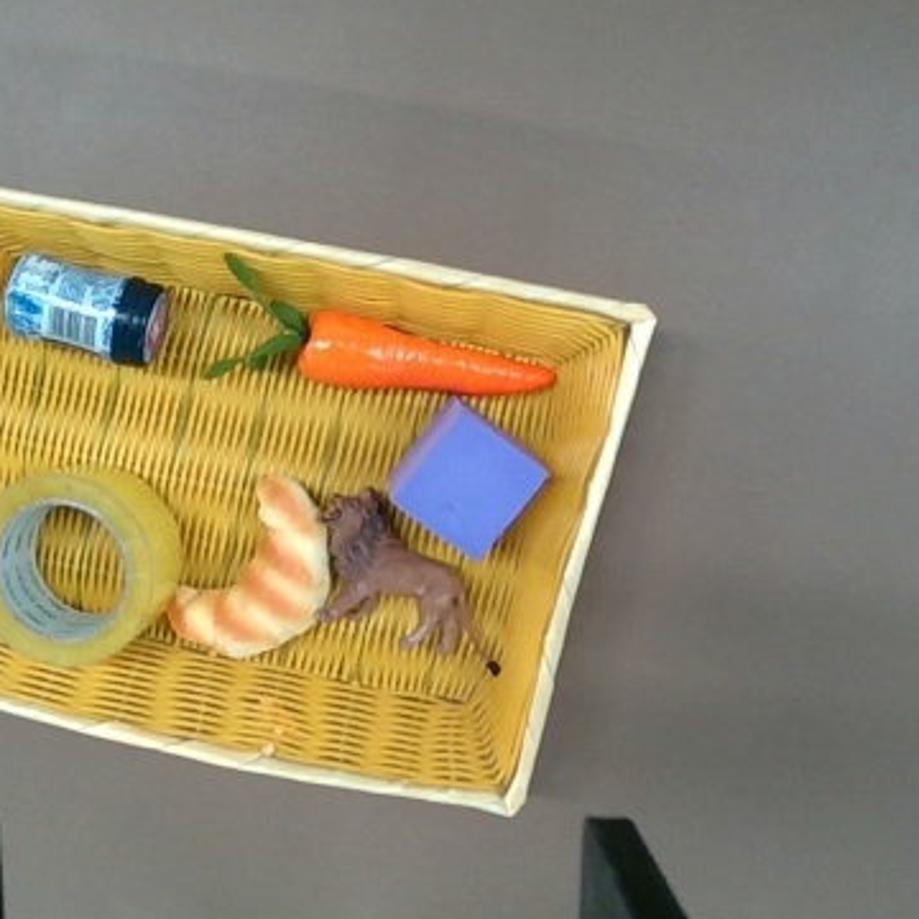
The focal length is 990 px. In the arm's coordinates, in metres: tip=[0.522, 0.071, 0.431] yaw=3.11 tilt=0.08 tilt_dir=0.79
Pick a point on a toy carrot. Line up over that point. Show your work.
Toy carrot: pixel (351, 351)
Going straight down, the gripper lands at: (381, 454)
Offset right in the picture ≈ -0.015 m
Offset up in the picture ≈ 0.063 m
Picture right, in the arm's axes = (cos(yaw), sin(yaw)) = (cos(3.11), sin(3.11)) = (-1.000, 0.032)
Picture up, in the arm's axes = (-sin(yaw), cos(yaw)) = (-0.032, -1.000)
Move = offset right × picture right + offset up × picture up = -0.015 × (-1.000, 0.032) + 0.063 × (-0.032, -1.000) = (0.013, -0.063) m
New position = tip + move = (0.522, 0.071) + (0.013, -0.063) = (0.535, 0.008) m
Distance to move = √(0.013² + (-0.063)²) = 0.064 m
Lined up already (within 0.02 m)? 0.064 ≥ 0.02, so no
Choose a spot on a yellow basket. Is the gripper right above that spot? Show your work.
Yellow basket: pixel (345, 708)
Going straight down, the gripper lands at: (381, 454)
Offset right in the picture ≈ -0.023 m
Offset up in the picture ≈ -0.151 m
Picture right, in the arm's axes = (cos(yaw), sin(yaw)) = (cos(3.11), sin(3.11)) = (-1.000, 0.032)
Picture up, in the arm's axes = (-sin(yaw), cos(yaw)) = (-0.032, -1.000)
Move = offset right × picture right + offset up × picture up = -0.023 × (-1.000, 0.032) + (-0.151) × (-0.032, -1.000) = (0.028, 0.150) m
New position = tip + move = (0.522, 0.071) + (0.028, 0.150) = (0.550, 0.221) m
Distance to move = √(0.028² + 0.150²) = 0.153 m
Lined up (within 0.02 m)? 0.153 ≥ 0.02, so no
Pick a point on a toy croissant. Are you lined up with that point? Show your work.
Toy croissant: pixel (276, 593)
Going straight down, the gripper lands at: (381, 454)
Offset right in the picture ≈ -0.061 m
Offset up in the picture ≈ -0.077 m
Picture right, in the arm's axes = (cos(yaw), sin(yaw)) = (cos(3.11), sin(3.11)) = (-1.000, 0.032)
Picture up, in the arm's axes = (-sin(yaw), cos(yaw)) = (-0.032, -1.000)
Move = offset right × picture right + offset up × picture up = -0.061 × (-1.000, 0.032) + (-0.077) × (-0.032, -1.000) = (0.063, 0.075) m
New position = tip + move = (0.522, 0.071) + (0.063, 0.075) = (0.585, 0.146) m
Distance to move = √(0.063² + 0.075²) = 0.098 m
Lined up (within 0.02 m)? 0.098 ≥ 0.02, so no
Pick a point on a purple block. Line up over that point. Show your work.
Purple block: pixel (465, 478)
Going straight down, the gripper lands at: (381, 454)
Offset right in the picture ≈ 0.046 m
Offset up in the picture ≈ -0.005 m
Picture right, in the arm's axes = (cos(yaw), sin(yaw)) = (cos(3.11), sin(3.11)) = (-1.000, 0.032)
Picture up, in the arm's axes = (-sin(yaw), cos(yaw)) = (-0.032, -1.000)
Move = offset right × picture right + offset up × picture up = 0.046 × (-1.000, 0.032) + (-0.005) × (-0.032, -1.000) = (-0.046, 0.006) m
New position = tip + move = (0.522, 0.071) + (-0.046, 0.006) = (0.476, 0.077) m
Distance to move = √((-0.046)² + 0.006²) = 0.046 m
Lined up already (within 0.02 m)? 0.046 ≥ 0.02, so no
